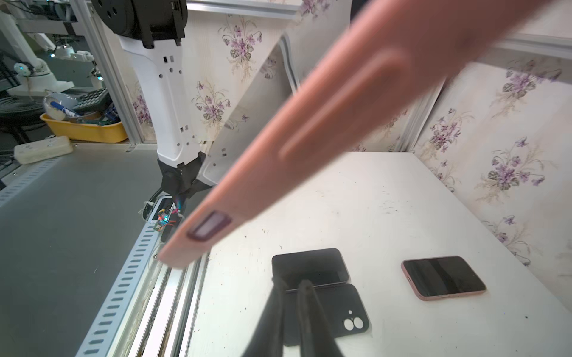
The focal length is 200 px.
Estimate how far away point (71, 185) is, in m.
0.52
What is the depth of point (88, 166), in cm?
58.4
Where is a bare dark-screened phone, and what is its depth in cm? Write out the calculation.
Pixel: (318, 265)
Edges: (273, 274), (344, 264)
Size in pixels = √((344 − 273)² + (274 − 264)²) = 72 px
Actual size ≈ 14.5 cm
Depth = focal length × actual size / size in pixels = 200 × 14.5 / 72 = 40.3 cm
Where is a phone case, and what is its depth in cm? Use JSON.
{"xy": [340, 300], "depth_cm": 36.4}
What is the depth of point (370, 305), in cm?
36.6
